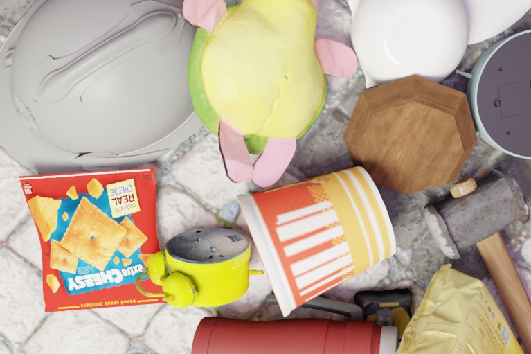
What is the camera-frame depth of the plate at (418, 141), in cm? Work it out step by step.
Edge pixels: (344, 135), (476, 135)
True size parallel to the image plane ≈ 12.9 cm
Size in pixels = 476 − 344 = 132 px
Focal length ≈ 640 px
Depth = focal length × true size / size in pixels = 640 × 12.9 / 132 = 62.5 cm
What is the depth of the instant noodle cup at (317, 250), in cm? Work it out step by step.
Edge pixels: (260, 259), (387, 209)
True size parallel to the image plane ≈ 13.2 cm
Size in pixels = √((387 − 260)² + (259 − 209)²) = 136 px
Depth = focal length × true size / size in pixels = 640 × 13.2 / 136 = 62.1 cm
